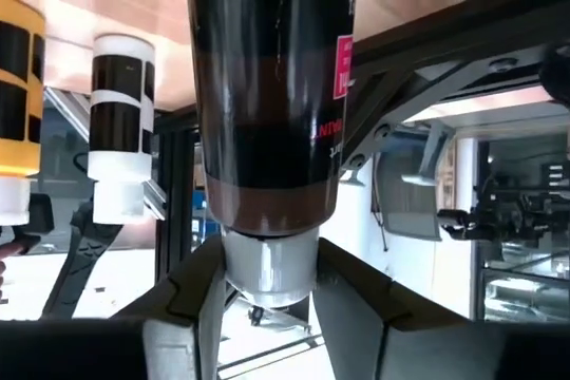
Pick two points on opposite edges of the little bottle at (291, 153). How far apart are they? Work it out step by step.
Physical size ≈ 3.2 cm
Opposite edges: (203, 153), (340, 153)
Apparent size = 340 − 203 = 137 px
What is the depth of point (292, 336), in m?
3.72
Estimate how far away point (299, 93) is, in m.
0.07
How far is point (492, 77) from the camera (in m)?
0.16
